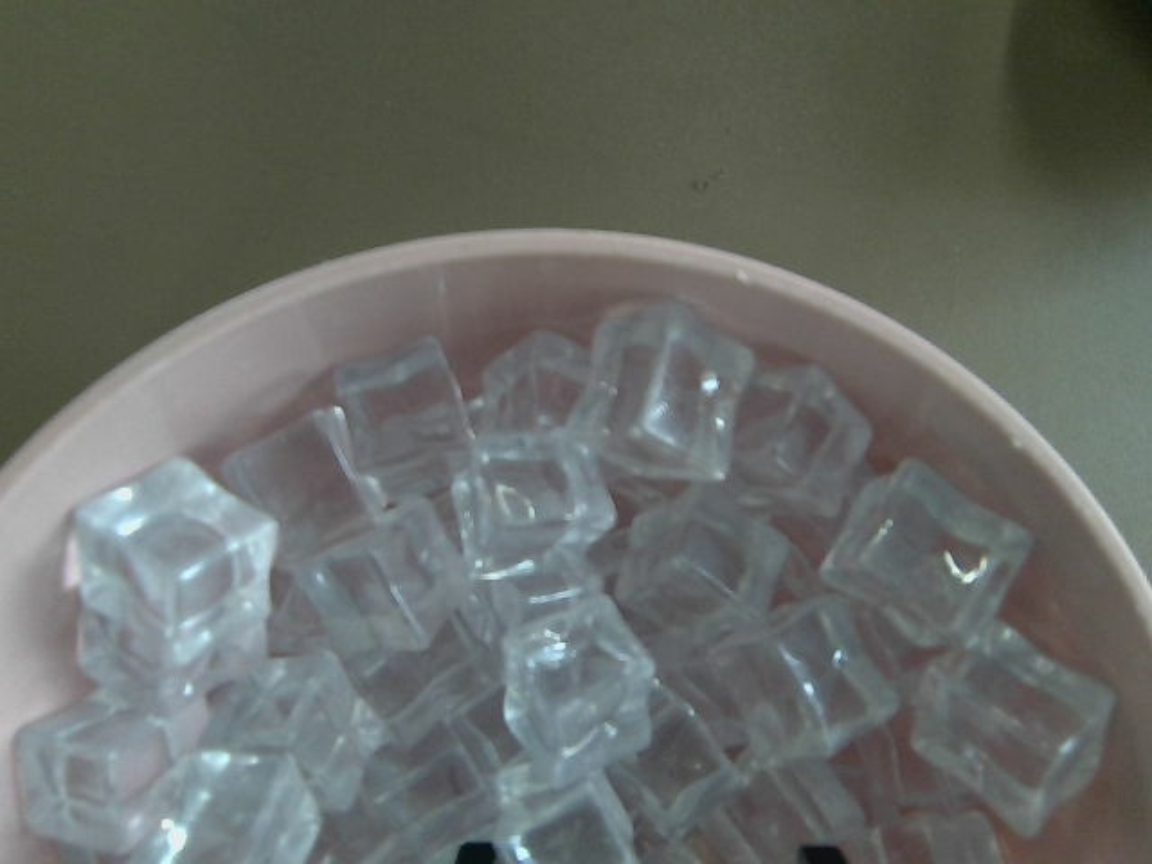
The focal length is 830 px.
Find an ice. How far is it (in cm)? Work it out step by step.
Position in the image: (578, 677)
Edges: (506, 724), (646, 654)
Span in the image = sqrt((646 - 506)^2 + (724 - 654)^2) = 157 px
Real span ≈ 3.0 cm
Distance from the camera = focal length * real span / span in the image = 830 * 3.0 / 157 = 15.9 cm
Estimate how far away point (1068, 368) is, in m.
0.227
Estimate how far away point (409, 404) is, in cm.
14.9
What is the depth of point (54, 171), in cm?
20.8
